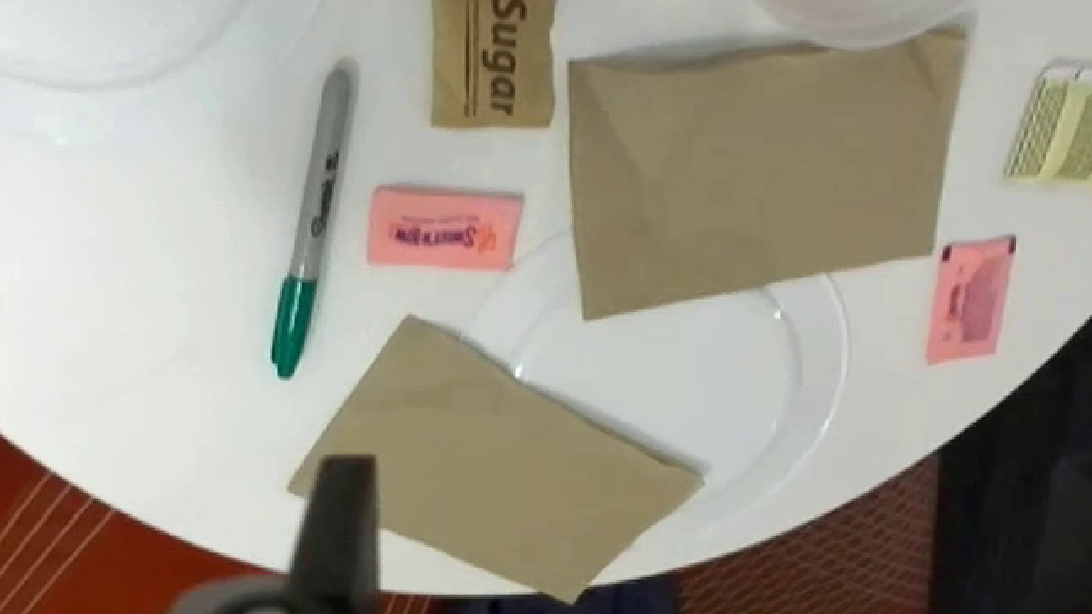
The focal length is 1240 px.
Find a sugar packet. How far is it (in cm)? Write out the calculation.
Location: (491, 46)
Edge pixels: (434, 46), (551, 46)
Size in the image = 551 - 434 = 117 px
Actual size: about 4.5 cm
Depth = focal length * actual size / size in the image = 1240 * 4.5 / 117 = 47.7 cm
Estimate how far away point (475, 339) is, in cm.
54.3
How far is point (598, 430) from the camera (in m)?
0.565
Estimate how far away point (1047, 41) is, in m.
0.508
